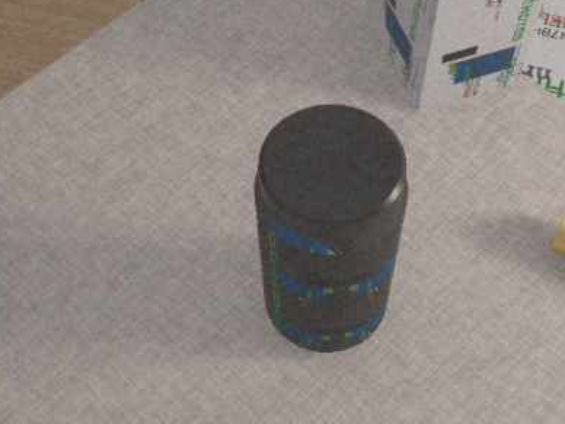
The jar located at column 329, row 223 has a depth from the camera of 324 mm.
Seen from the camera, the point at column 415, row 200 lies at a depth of 480 mm.
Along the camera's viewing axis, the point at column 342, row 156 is 339 mm out.
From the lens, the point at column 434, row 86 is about 495 mm away.
